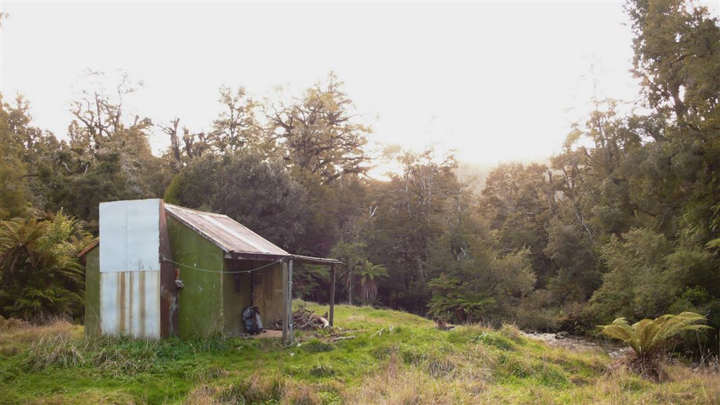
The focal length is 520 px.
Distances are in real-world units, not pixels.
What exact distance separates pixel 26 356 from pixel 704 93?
867 inches

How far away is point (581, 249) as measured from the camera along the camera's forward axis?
98.4 feet

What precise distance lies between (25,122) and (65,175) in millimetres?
6754

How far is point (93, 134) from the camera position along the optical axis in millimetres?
36844

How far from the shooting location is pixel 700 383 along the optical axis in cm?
1112

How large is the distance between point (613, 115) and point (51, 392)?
29349 mm

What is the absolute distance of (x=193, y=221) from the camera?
1543 centimetres

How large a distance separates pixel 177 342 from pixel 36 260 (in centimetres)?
832

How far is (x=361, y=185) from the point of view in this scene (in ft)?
136

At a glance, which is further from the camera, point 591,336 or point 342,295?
point 342,295

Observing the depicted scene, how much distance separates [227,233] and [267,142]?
23930mm

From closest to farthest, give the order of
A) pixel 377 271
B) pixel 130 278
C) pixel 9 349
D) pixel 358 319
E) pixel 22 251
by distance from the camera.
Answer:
pixel 9 349
pixel 130 278
pixel 22 251
pixel 358 319
pixel 377 271

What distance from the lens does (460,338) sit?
50.0ft

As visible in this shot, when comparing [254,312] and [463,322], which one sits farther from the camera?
[463,322]

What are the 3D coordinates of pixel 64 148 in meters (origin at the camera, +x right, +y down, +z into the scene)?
(-18.27, -3.36, 32.12)

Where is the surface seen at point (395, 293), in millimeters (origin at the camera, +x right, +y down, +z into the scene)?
(2517, 6449, 36875)

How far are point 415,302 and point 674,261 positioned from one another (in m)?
19.5

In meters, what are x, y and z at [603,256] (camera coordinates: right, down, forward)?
(11.40, 2.54, 24.31)

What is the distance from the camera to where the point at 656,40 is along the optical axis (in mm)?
20609

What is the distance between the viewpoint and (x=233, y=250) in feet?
45.6

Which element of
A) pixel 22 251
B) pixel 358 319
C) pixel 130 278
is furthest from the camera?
pixel 358 319

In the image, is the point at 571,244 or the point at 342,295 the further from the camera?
the point at 342,295

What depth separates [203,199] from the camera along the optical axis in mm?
33500
